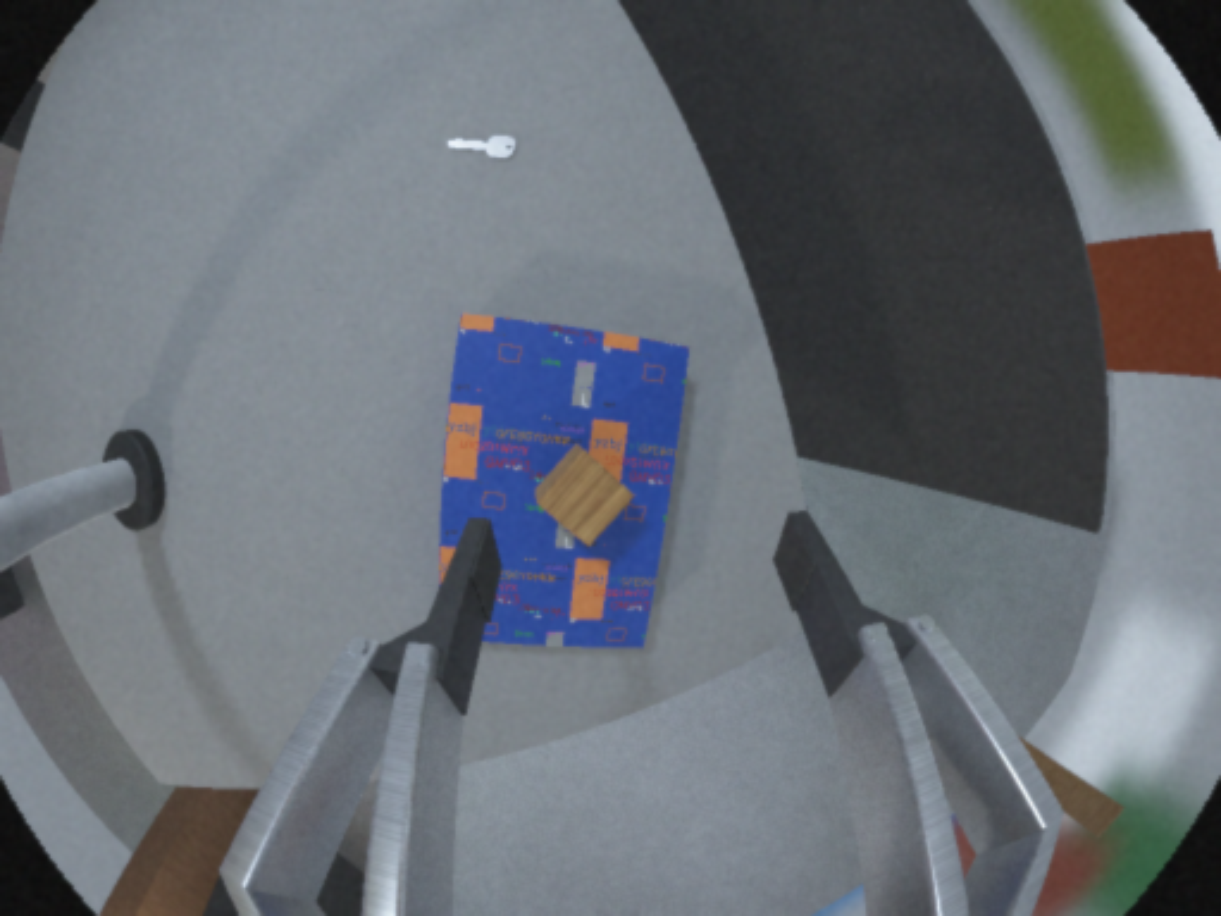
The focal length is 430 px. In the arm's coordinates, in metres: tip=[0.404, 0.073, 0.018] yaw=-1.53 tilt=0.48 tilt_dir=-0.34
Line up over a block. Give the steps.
Block: at (583, 494)
Spot straight below the gripper: (586, 476)
Error right in the picture ~ -0.002 m
Error up in the picture ~ -0.010 m
Picture right, in the arm's axes = (cos(yaw), sin(yaw)) = (cos(-1.53), sin(-1.53)) = (0.041, -0.999)
Picture up, in the arm's axes = (-sin(yaw), cos(yaw)) = (0.999, 0.041)
Move = error right * picture right + error up * picture up = -0.002 * (0.041, -0.999) + (-0.010) * (0.999, 0.041) = (-0.010, 0.002) m
Target = tip + move = (0.404, 0.073) + (-0.010, 0.002) = (0.394, 0.075) m
Length of the move = sqrt((-0.010)**2 + 0.002**2) = 0.010 m
Lined up to begin with (within 0.02 m)? 0.010 < 0.02, so yes
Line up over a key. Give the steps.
Key: at (492, 149)
Spot straight below the gripper: (586, 476)
Error right in the picture ~ -0.058 m
Error up in the picture ~ 0.232 m
Picture right, in the arm's axes = (cos(yaw), sin(yaw)) = (cos(-1.53), sin(-1.53)) = (0.041, -0.999)
Picture up, in the arm's axes = (-sin(yaw), cos(yaw)) = (0.999, 0.041)
Move = error right * picture right + error up * picture up = -0.058 * (0.041, -0.999) + 0.232 * (0.999, 0.041) = (0.229, 0.067) m
Target = tip + move = (0.404, 0.073) + (0.229, 0.067) = (0.633, 0.140) m
Length of the move = sqrt(0.229**2 + 0.067**2) = 0.239 m
Lined up to begin with (within 0.02 m)? 0.239 >= 0.02, so no
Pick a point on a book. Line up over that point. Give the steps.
Book: at (525, 437)
Spot straight below the gripper: (586, 476)
Error right in the picture ~ -0.031 m
Error up in the picture ~ 0.018 m
Picture right, in the arm's axes = (cos(yaw), sin(yaw)) = (cos(-1.53), sin(-1.53)) = (0.041, -0.999)
Picture up, in the arm's axes = (-sin(yaw), cos(yaw)) = (0.999, 0.041)
Move = error right * picture right + error up * picture up = -0.031 * (0.041, -0.999) + 0.018 * (0.999, 0.041) = (0.017, 0.032) m
Target = tip + move = (0.404, 0.073) + (0.017, 0.032) = (0.421, 0.105) m
Length of the move = sqrt(0.017**2 + 0.032**2) = 0.036 m
Lined up to begin with (within 0.02 m)? 0.036 >= 0.02, so no
